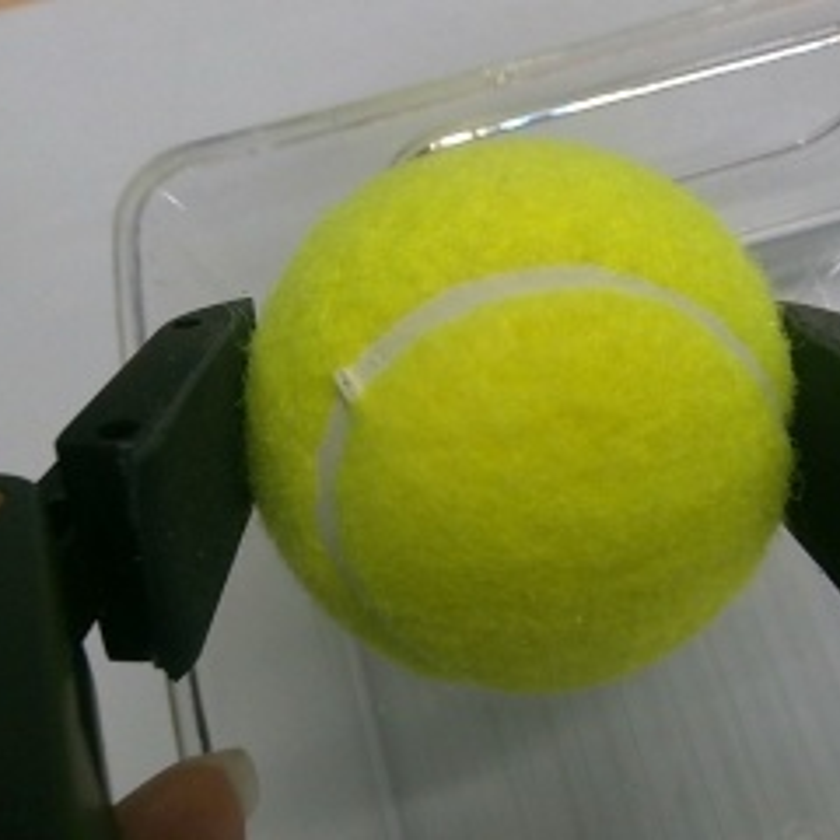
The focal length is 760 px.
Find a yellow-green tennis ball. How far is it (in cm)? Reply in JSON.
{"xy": [519, 369], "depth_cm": 7.8}
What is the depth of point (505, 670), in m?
0.091
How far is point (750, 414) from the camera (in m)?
0.087
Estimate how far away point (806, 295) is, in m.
0.171
